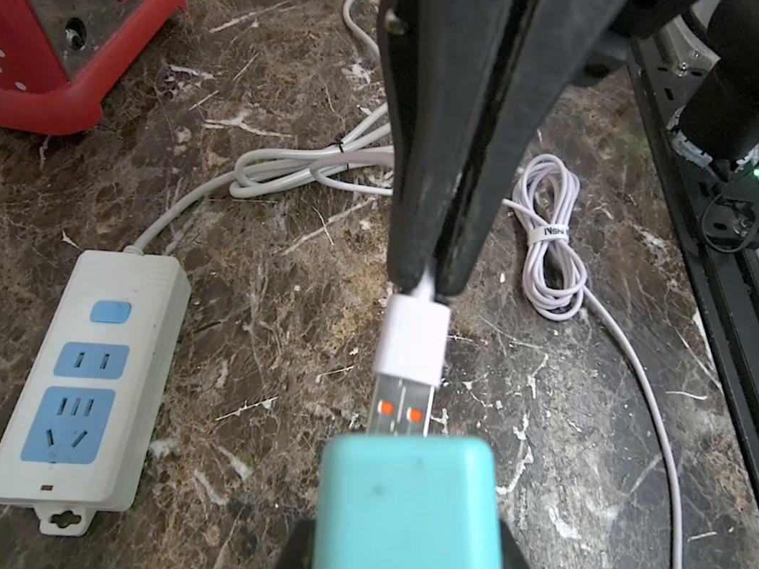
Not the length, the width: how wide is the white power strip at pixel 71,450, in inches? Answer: I'd say 2.5 inches.
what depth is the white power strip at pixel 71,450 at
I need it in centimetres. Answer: 23.0 centimetres from the camera.
